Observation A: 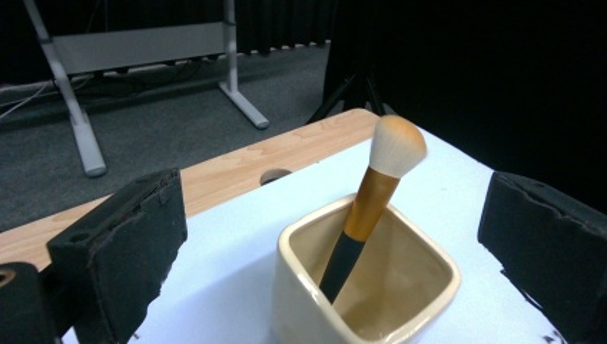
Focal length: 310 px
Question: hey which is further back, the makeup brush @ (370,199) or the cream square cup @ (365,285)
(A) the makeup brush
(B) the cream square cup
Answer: B

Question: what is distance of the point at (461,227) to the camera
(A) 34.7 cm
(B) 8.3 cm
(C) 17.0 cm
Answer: A

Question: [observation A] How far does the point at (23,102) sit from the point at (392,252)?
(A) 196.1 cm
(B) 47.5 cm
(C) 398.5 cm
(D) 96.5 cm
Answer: A

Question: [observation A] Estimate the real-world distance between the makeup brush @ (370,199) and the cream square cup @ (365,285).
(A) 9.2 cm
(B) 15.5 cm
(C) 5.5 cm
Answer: A

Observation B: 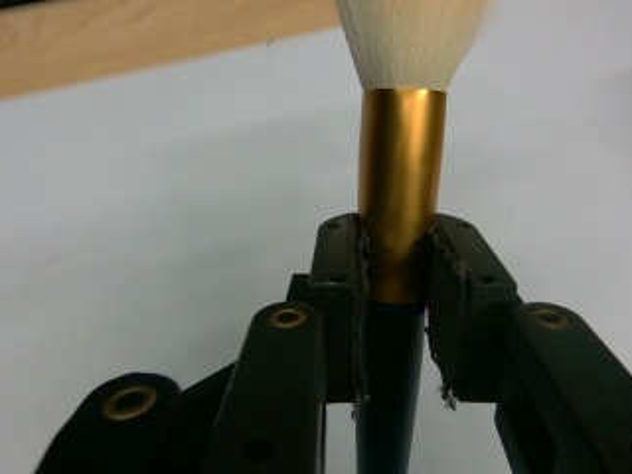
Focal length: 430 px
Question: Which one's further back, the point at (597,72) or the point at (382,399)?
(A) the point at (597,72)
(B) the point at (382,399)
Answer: A

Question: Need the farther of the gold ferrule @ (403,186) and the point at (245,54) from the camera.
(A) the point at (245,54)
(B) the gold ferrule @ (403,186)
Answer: A

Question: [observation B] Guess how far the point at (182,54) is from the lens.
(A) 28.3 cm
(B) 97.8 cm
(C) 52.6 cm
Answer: A

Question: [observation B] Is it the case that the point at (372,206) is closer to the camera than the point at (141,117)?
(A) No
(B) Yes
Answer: B

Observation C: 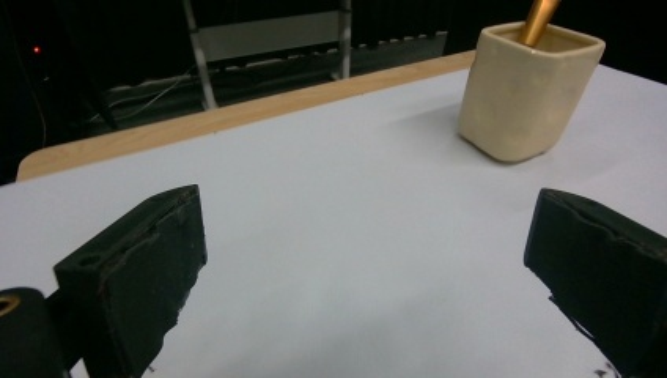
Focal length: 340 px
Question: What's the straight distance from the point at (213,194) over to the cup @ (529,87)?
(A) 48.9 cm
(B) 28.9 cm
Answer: B

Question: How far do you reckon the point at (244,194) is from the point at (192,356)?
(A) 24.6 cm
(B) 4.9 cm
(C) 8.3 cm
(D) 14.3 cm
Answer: D

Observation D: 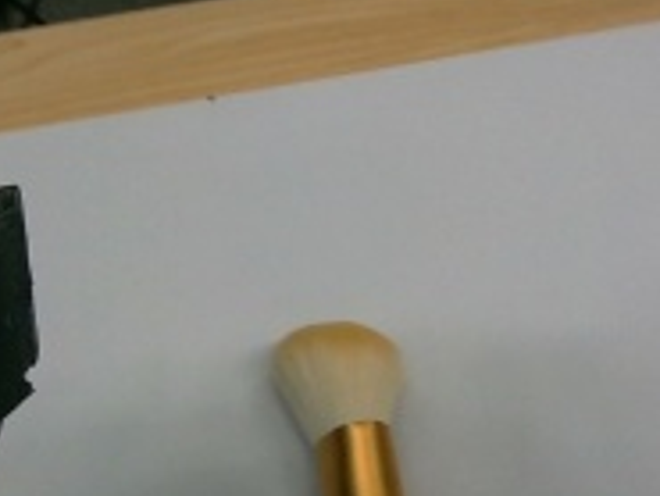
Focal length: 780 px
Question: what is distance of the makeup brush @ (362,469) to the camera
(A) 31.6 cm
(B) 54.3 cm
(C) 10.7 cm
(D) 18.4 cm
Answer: D

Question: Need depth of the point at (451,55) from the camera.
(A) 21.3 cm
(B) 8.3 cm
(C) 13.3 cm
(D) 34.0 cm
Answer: D

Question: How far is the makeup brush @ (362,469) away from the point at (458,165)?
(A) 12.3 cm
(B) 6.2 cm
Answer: A

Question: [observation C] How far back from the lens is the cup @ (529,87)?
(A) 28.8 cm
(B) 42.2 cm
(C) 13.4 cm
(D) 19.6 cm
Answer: A

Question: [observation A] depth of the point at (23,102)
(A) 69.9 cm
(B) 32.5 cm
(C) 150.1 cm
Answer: C

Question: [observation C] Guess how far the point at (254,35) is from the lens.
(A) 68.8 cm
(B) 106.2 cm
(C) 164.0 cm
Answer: C

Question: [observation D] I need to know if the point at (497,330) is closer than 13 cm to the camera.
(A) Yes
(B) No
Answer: B

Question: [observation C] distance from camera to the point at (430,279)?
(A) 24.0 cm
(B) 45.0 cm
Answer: A

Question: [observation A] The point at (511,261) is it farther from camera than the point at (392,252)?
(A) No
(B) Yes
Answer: A

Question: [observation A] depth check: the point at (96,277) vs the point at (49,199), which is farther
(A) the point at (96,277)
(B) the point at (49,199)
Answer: B

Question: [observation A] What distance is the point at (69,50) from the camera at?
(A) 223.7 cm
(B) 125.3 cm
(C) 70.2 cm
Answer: B

